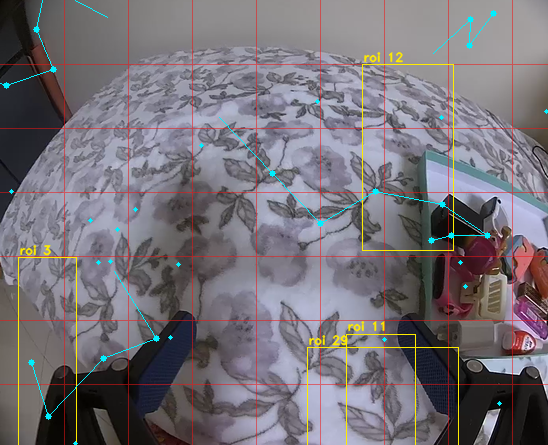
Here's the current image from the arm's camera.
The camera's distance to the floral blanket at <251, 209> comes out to 244 mm.
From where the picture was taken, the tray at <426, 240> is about 195 mm away.
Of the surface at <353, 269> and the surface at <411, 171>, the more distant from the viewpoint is the surface at <411, 171>.
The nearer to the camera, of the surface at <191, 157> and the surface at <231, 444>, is the surface at <231, 444>.
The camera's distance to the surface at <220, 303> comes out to 198 mm.
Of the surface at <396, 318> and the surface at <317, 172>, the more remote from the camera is the surface at <317, 172>.
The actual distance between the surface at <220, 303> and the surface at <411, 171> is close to 262 mm.
